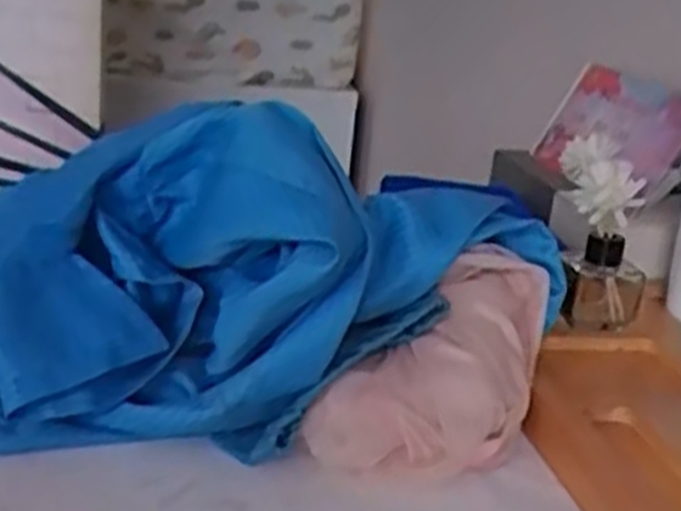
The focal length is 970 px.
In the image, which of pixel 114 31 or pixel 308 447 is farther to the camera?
pixel 114 31

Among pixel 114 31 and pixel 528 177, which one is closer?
pixel 528 177

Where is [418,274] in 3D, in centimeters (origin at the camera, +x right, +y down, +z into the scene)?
(4.4, 1.0, 53.7)

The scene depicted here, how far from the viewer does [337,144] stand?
2030 mm

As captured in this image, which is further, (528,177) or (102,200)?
(528,177)

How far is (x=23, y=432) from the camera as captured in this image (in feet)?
1.533

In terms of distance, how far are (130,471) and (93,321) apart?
8.2 cm

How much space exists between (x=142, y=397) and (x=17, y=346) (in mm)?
66

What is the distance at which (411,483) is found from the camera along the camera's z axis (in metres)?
0.462

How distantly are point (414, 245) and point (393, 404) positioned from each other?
0.099 m

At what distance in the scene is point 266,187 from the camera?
1.564 feet

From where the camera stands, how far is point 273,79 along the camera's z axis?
1949mm

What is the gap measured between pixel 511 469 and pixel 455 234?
13.3cm

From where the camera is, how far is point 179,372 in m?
0.498

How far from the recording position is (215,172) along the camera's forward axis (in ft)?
1.650

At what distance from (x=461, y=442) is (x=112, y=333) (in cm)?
18.7

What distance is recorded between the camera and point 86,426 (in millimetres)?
477

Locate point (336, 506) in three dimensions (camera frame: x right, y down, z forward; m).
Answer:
(-0.002, 0.117, 0.448)

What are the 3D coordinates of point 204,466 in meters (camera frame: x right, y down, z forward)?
(-0.067, 0.104, 0.475)

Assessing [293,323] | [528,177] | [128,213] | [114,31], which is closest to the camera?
[293,323]

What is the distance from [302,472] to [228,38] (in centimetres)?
142.9

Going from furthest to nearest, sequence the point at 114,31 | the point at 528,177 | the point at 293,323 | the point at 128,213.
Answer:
the point at 114,31 > the point at 528,177 > the point at 128,213 > the point at 293,323

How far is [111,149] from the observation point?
1.786 ft
